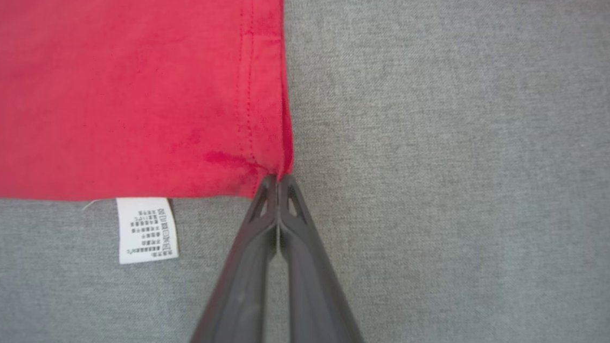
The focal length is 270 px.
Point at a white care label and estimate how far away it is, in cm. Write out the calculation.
Position in the image: (144, 212)
Opposite edges: (146, 198), (149, 260)
Span in the image = √((149 − 146)² + (260 − 198)²) = 62 px
True span ≈ 2.6 cm
Depth = focal length × true span ÷ span in the image = 270 × 2.6 ÷ 62 = 11.3 cm
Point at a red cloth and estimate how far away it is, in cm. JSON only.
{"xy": [116, 90], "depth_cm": 11.7}
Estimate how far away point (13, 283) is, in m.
0.114
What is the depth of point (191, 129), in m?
0.110
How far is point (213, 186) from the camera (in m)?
0.108
